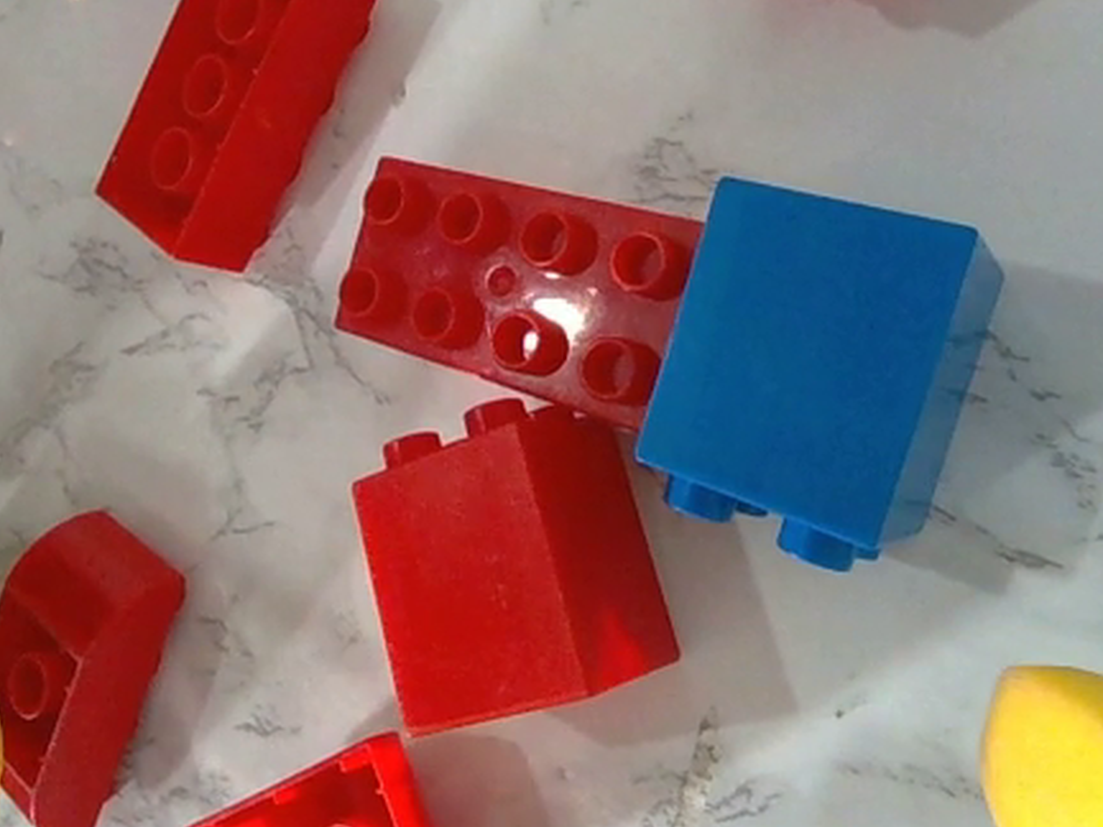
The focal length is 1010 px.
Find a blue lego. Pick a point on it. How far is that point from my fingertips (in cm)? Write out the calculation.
Where the fingertips would meet: at (491, 715), depth ≈ 9.3 cm
Blue lego: at (833, 317), depth ≈ 11.8 cm
Ahead = object depth - fingertip depth = 11.8 - 9.3 = 2.5 cm
Right of the fingertips ≈ 4.1 cm
Down from the fingertips ≈ -3.7 cm
Distance = sqrt(ahead^2 + right^2 + down^2) = sqrt(2.5^2 + 4.1^2 + (-3.7)^2) = 6.1 cm
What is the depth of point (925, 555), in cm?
13.9
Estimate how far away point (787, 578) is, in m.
0.149
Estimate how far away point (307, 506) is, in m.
0.200
